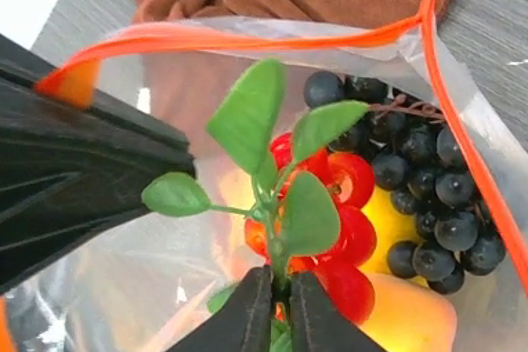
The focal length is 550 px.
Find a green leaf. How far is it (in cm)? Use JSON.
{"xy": [242, 123], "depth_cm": 13.3}
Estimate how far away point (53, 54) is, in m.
0.536
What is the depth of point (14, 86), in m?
0.111
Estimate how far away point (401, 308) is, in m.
0.238
